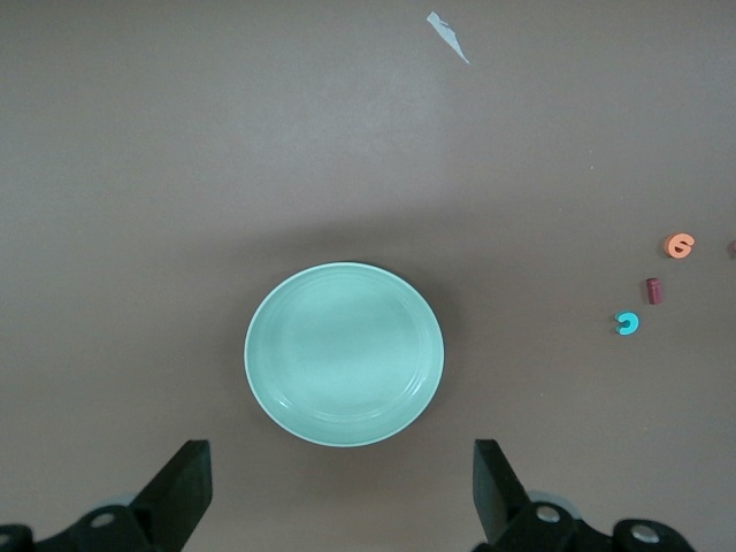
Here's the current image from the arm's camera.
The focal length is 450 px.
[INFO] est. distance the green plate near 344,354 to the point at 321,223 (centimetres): 13.7
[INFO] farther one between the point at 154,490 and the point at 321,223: point at 321,223
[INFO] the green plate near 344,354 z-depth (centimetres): 46.3
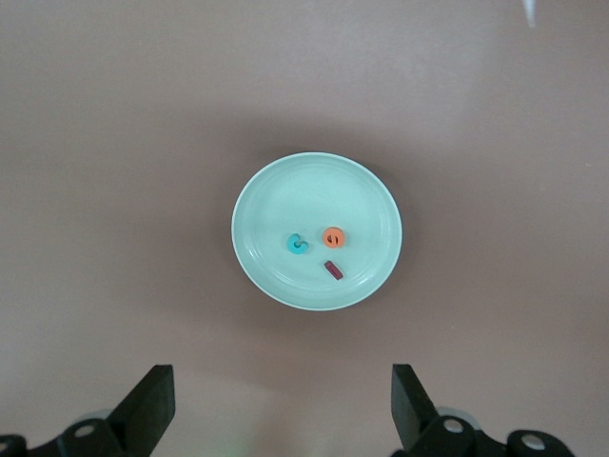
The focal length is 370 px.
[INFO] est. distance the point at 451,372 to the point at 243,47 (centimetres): 48.6
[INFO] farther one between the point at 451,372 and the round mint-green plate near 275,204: point at 451,372
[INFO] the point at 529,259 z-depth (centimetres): 43.7
